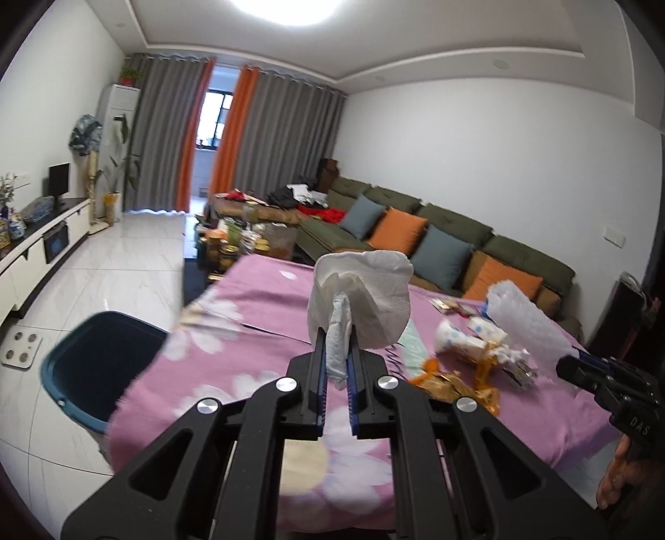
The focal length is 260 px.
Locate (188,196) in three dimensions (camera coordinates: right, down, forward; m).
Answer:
(-1.874, -0.945, 2.854)

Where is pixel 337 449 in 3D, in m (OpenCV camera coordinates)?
(0.004, 0.143, 0.165)

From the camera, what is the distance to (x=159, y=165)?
8.149 feet

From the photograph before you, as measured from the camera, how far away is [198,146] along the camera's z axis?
9.142 ft

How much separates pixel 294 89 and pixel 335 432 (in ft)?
12.457

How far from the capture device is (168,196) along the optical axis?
2.702 meters

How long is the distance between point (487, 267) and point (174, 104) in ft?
11.989

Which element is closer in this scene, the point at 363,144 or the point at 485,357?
the point at 485,357

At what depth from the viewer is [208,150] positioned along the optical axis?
9.468 ft

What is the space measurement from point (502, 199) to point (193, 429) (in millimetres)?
2068

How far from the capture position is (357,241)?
6.798 ft

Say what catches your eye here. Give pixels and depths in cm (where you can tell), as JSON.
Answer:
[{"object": "worktop", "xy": [258, 299], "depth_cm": 33.5}, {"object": "bin", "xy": [96, 362]}, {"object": "tissue", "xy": [362, 303], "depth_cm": 11.5}]

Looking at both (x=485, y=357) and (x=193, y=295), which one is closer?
(x=485, y=357)

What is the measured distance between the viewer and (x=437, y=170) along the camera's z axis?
6.780 feet

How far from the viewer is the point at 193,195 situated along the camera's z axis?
10.045ft

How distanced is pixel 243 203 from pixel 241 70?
1.992m

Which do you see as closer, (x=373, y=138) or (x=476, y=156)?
(x=476, y=156)

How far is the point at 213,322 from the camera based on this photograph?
0.264 metres
